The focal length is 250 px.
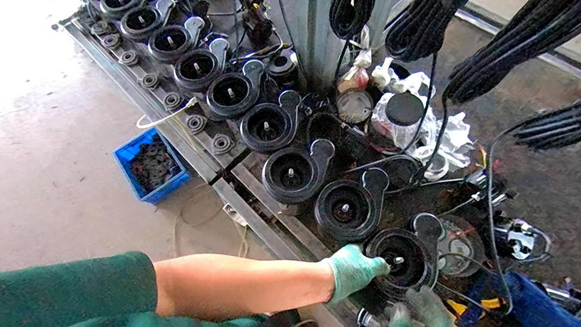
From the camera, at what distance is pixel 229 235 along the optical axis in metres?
1.39

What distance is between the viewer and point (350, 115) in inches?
29.58

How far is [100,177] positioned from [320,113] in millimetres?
1541

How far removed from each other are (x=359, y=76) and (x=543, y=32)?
51.1 centimetres

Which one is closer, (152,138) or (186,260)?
(186,260)

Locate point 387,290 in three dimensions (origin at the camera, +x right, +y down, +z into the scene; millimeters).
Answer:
(172, 226, 439)

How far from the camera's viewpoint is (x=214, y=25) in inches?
36.96

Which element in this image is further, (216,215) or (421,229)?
(216,215)

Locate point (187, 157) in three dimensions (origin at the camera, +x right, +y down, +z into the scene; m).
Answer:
(-0.313, -0.018, 0.752)

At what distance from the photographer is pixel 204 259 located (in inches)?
14.63

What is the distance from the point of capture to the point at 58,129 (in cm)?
160.0

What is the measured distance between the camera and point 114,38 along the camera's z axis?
2.930 ft

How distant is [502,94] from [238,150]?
0.85 metres

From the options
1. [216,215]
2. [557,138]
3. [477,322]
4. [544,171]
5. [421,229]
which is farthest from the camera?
[216,215]

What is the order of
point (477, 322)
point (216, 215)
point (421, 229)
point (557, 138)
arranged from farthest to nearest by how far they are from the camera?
point (216, 215) > point (477, 322) > point (421, 229) > point (557, 138)

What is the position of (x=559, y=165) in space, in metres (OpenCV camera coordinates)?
(0.715, 0.006, 0.657)

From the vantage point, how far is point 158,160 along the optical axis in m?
1.52

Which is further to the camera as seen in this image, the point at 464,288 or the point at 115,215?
the point at 115,215

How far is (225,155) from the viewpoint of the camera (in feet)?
2.38

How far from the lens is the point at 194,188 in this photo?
4.720ft

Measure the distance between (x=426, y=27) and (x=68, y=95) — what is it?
2.16m

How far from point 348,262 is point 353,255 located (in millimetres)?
23

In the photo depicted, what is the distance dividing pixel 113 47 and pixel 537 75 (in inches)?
55.14
